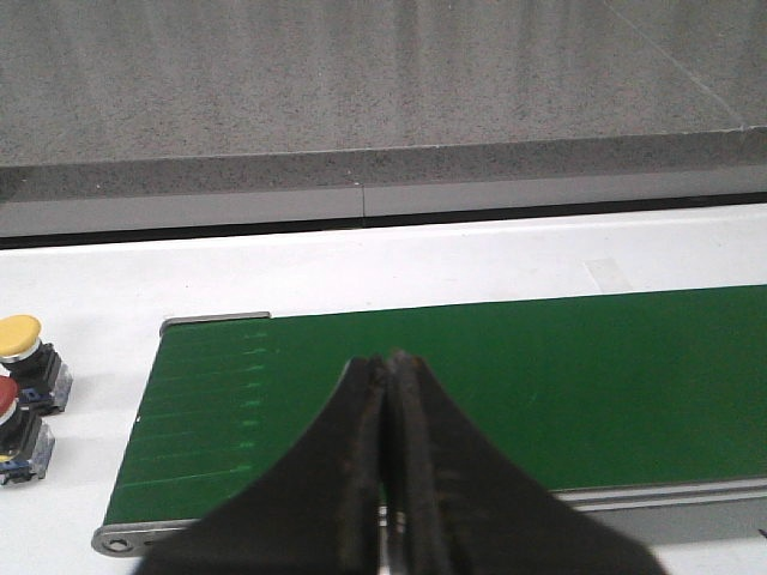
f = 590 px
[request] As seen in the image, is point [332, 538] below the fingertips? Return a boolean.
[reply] true
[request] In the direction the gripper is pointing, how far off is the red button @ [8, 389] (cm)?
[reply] 23.4 cm
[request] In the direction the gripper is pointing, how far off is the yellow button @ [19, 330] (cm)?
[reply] 28.3 cm
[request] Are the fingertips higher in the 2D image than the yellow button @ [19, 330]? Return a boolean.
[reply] false
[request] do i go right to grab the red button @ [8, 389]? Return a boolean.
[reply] false
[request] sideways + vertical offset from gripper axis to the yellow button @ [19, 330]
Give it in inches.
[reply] 9.9 in to the left and 4.7 in down
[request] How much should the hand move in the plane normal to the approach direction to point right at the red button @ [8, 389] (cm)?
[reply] 23.6 cm to the left and 13.7 cm down
